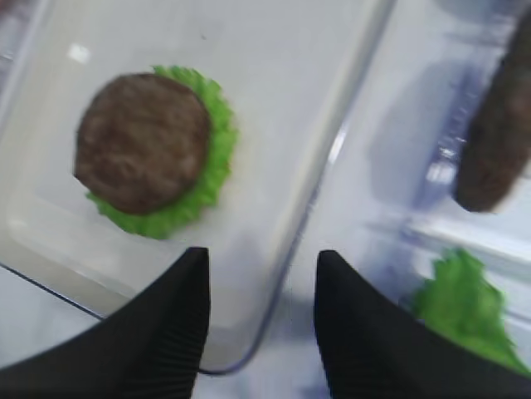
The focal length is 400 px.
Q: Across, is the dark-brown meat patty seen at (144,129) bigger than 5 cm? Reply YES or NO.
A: YES.
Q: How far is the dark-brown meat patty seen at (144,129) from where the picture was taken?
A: Roughly 24.7 cm from the viewpoint.
